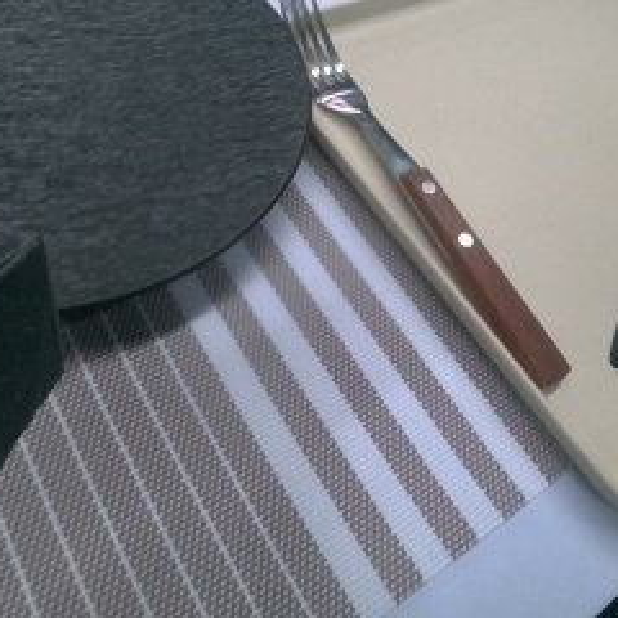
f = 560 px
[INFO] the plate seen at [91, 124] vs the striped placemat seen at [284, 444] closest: The striped placemat
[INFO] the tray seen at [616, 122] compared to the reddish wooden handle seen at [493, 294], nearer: The reddish wooden handle
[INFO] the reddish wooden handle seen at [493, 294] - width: 1.5 centimeters
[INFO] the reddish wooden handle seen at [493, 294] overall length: 9.8 centimeters
